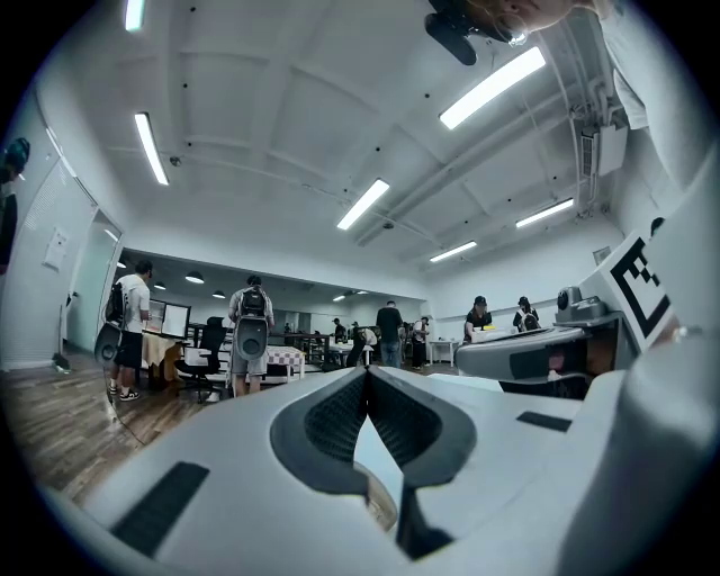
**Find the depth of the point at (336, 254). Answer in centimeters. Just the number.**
397.9

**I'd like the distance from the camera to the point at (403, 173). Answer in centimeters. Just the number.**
252.2

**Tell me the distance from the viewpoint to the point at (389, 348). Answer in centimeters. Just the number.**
298.7

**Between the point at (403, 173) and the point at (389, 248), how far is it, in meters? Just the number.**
2.350

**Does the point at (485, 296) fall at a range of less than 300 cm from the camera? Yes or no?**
No.

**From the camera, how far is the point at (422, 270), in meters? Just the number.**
5.609

